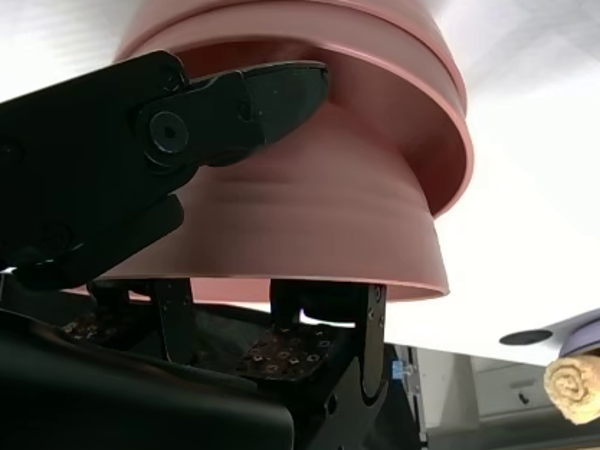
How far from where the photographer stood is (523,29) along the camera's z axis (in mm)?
238

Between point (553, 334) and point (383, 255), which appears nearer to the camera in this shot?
point (383, 255)

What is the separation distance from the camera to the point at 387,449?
0.94 meters

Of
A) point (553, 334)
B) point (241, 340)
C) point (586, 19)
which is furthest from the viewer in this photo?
point (241, 340)

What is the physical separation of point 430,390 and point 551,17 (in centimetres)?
192.9

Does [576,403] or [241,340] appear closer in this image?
[576,403]

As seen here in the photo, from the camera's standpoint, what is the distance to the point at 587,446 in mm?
1569

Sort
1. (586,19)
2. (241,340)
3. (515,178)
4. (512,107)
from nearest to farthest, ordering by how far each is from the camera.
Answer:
(586,19) < (512,107) < (515,178) < (241,340)

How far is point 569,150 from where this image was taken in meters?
0.32

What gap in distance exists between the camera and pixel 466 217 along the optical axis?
0.39m

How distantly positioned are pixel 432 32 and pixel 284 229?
75mm

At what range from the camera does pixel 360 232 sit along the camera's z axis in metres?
0.12

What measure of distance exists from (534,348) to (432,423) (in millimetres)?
1411

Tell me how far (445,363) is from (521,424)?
33.2 centimetres

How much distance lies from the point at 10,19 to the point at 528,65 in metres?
0.22

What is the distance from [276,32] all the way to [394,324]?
0.48 metres

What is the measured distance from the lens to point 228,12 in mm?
145

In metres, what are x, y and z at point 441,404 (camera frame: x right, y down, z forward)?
(0.499, 0.637, 1.960)

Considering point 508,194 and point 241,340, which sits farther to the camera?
point 241,340

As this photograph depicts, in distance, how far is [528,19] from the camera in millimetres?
233

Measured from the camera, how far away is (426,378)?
202.1 centimetres

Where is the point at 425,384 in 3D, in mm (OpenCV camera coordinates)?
(454, 580, 2017)

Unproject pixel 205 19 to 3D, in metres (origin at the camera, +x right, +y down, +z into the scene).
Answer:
(-0.023, -0.051, 0.144)
